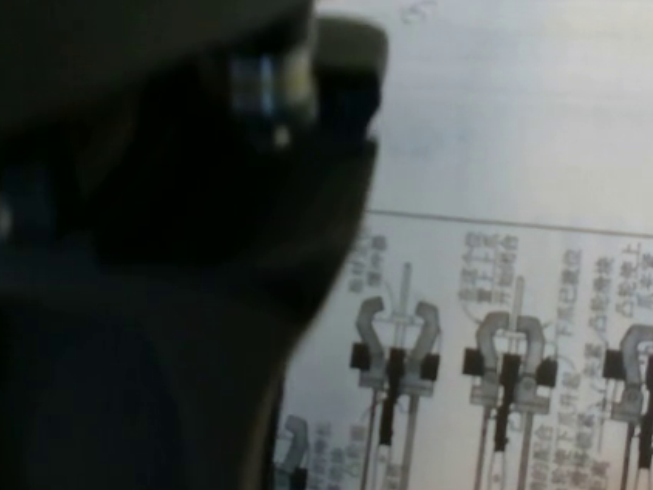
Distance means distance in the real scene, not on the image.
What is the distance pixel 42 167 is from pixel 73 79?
0.72 inches

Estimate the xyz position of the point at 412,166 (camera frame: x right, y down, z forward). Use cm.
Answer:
(1.4, -1.3, 14.9)

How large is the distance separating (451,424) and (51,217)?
0.073 meters

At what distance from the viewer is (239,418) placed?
0.102 metres

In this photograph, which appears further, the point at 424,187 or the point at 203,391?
the point at 424,187

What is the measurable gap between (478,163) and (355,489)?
5.4 cm

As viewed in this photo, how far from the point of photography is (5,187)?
8.7 centimetres

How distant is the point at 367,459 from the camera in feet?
0.467

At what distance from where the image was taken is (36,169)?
0.089 meters

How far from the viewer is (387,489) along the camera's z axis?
14.1cm

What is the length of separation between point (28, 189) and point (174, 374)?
25mm

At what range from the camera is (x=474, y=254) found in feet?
0.469

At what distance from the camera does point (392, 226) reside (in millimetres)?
148

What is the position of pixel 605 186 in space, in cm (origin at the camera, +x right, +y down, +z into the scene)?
(4.2, -0.9, 13.9)

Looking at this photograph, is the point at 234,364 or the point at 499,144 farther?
the point at 499,144

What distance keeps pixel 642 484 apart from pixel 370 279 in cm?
5.1

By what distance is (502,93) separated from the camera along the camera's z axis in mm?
147

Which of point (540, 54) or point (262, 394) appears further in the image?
point (540, 54)

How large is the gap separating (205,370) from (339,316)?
0.052m

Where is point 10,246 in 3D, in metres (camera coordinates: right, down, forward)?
(-0.030, 0.000, 0.091)

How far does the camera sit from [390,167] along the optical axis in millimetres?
150
